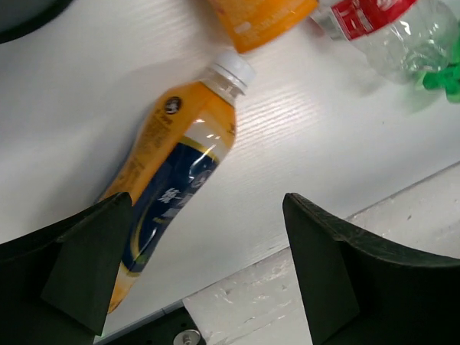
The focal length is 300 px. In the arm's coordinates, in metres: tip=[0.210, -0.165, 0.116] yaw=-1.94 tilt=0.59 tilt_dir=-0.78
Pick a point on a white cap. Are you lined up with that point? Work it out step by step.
White cap: pixel (228, 65)
Going straight down, the gripper lands at: (189, 165)
Gap right in the image ~ 0.034 m
Gap up in the image ~ 0.060 m
Image right, in the arm's axes = (cos(yaw), sin(yaw)) = (cos(-1.94), sin(-1.94)) = (-0.361, -0.933)
Image up, in the arm's axes = (-sin(yaw), cos(yaw)) = (0.933, -0.361)
Move = gap right * image right + gap up * image up = 0.034 * (-0.361, -0.933) + 0.060 * (0.933, -0.361) = (0.044, -0.053) m
Target = tip + move = (0.210, -0.165) + (0.044, -0.053) = (0.254, -0.218) m
Length of the move = sqrt(0.044**2 + (-0.053)**2) = 0.069 m
Lined up (within 0.02 m)? 0.069 >= 0.02, so no
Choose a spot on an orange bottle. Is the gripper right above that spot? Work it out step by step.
Orange bottle: pixel (257, 8)
Going straight down, the gripper lands at: (189, 165)
Gap right in the image ~ 0.046 m
Gap up in the image ~ 0.093 m
Image right, in the arm's axes = (cos(yaw), sin(yaw)) = (cos(-1.94), sin(-1.94)) = (-0.361, -0.933)
Image up, in the arm's axes = (-sin(yaw), cos(yaw)) = (0.933, -0.361)
Move = gap right * image right + gap up * image up = 0.046 * (-0.361, -0.933) + 0.093 * (0.933, -0.361) = (0.070, -0.076) m
Target = tip + move = (0.210, -0.165) + (0.070, -0.076) = (0.280, -0.241) m
Length of the move = sqrt(0.070**2 + (-0.076)**2) = 0.103 m
Lined up (within 0.02 m)? 0.103 >= 0.02, so no
